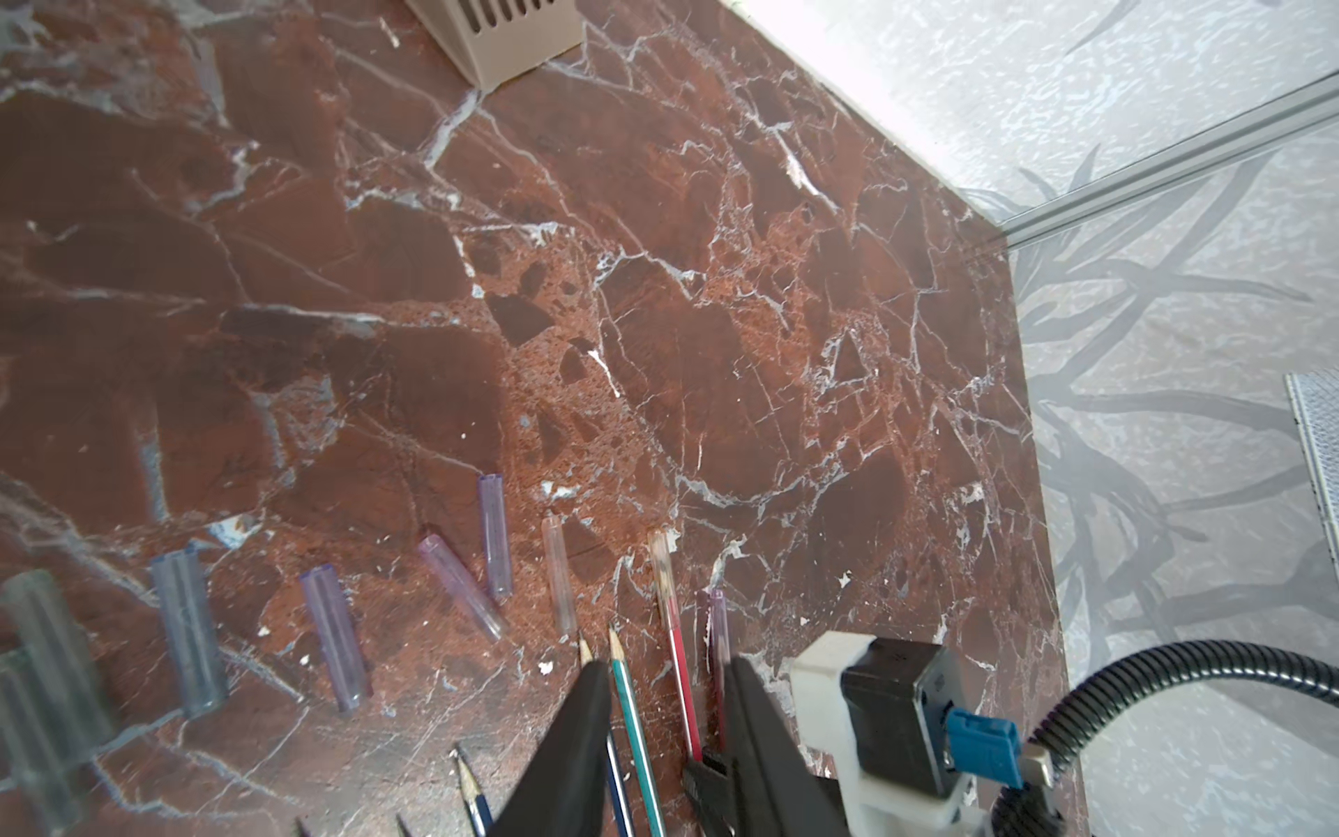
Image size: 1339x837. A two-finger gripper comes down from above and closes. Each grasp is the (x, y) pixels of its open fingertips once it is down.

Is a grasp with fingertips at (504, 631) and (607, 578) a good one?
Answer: Yes

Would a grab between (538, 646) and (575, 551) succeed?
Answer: No

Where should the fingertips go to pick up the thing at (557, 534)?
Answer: [[521, 602], [589, 572]]

